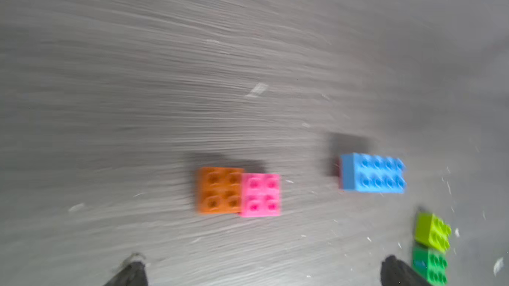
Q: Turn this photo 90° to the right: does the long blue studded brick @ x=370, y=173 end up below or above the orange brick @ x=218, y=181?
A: below
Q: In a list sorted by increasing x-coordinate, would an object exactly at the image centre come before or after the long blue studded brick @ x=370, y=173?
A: before
